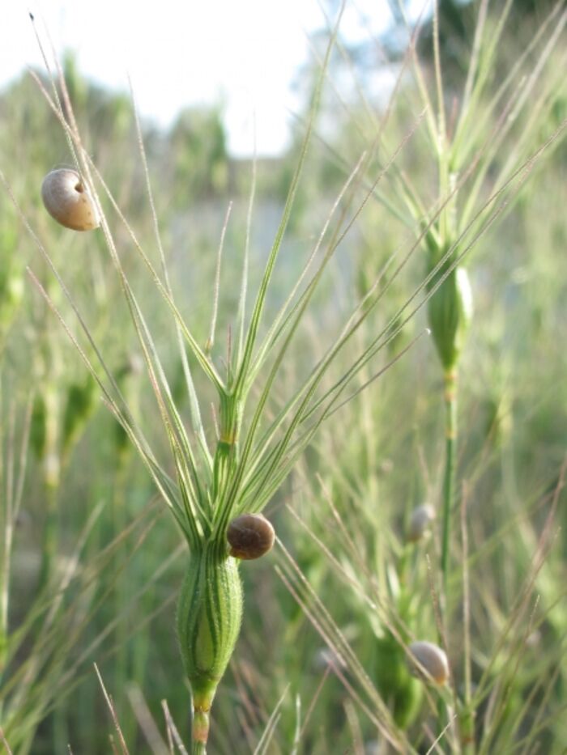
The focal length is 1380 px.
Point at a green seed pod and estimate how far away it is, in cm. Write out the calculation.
Location: (207, 627)
Endpoints: (199, 740), (214, 546)
Span in the image = √((214 - 199)² + (740 - 546)²) = 195 px
Physical span ≈ 1.5 cm
Distance from the camera = focal length × physical span / span in the image = 1380 × 1.5 / 195 = 10.6 cm
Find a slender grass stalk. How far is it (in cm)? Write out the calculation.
Location: (449, 469)
Endpoints: (445, 600), (452, 367)
Span in the image = √((452 - 445)² + (600 - 367)²) = 233 px
Physical span ≈ 2.4 cm
Distance from the camera = focal length × physical span / span in the image = 1380 × 2.4 / 233 = 14.2 cm
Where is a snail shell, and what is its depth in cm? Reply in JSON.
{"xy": [70, 200], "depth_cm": 10.6}
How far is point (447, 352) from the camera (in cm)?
14.4
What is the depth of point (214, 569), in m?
0.106
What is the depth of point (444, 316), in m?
0.141
